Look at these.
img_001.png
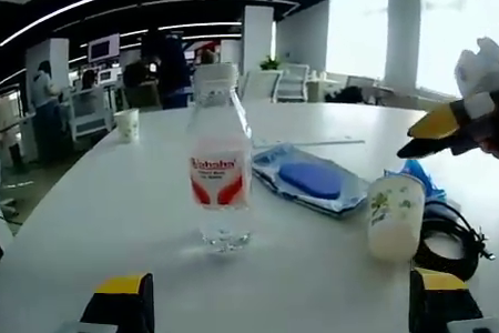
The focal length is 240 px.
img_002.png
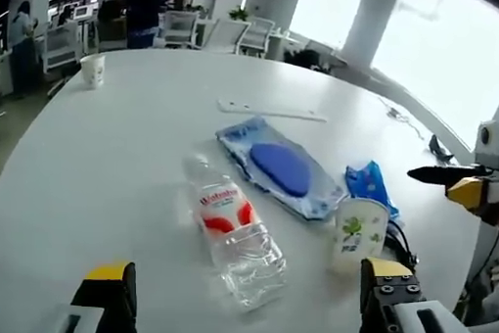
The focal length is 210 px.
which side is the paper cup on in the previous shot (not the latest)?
right
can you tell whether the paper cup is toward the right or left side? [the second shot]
left
